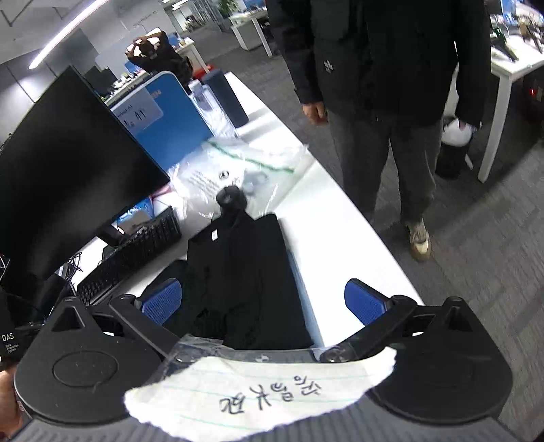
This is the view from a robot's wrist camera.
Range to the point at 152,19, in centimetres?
approx. 345.0cm

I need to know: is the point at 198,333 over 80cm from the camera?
no

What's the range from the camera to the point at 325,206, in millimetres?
approx. 453mm

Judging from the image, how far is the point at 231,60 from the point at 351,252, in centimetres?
approx. 432.6cm

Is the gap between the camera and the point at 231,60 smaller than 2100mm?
no

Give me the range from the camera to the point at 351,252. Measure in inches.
approx. 15.2in

